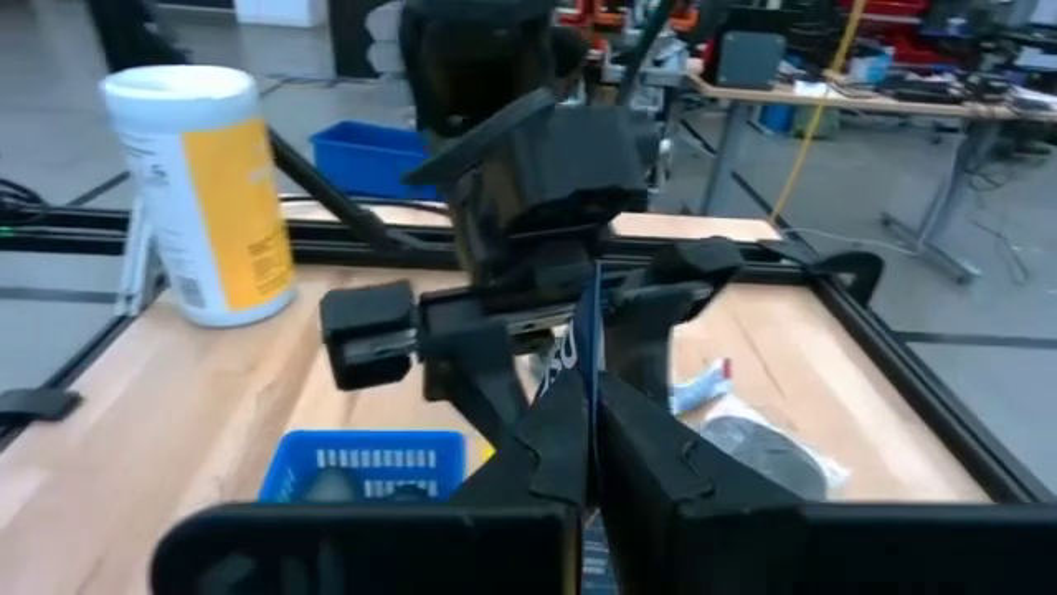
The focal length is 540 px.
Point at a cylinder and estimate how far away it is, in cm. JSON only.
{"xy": [185, 108], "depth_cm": 39.4}
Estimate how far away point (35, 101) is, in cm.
343.1
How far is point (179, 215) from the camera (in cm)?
43.2
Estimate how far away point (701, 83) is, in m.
1.989
